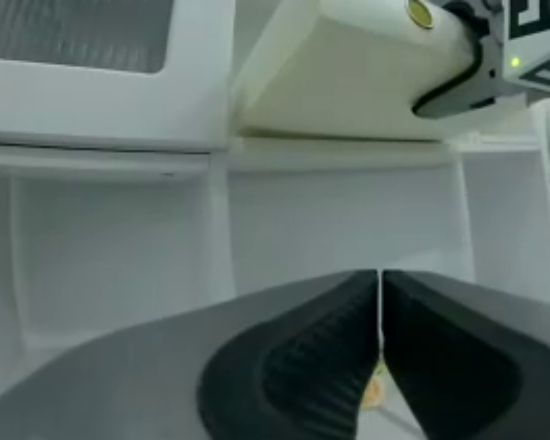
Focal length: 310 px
Estimate, in the real 3D scene, the distance from the box at (330, 46) to pixel (544, 236).

Best guess: 74.5 centimetres.

what's the real distance pixel (544, 161) to pixel (434, 82)

They're about 59.2 centimetres apart.

So how far away from us is pixel (544, 236) in this picture?

Approximately 59.0 centimetres.

Measure pixel (496, 318) to pixel (107, 207), straight line.

It's about 49.9 centimetres.

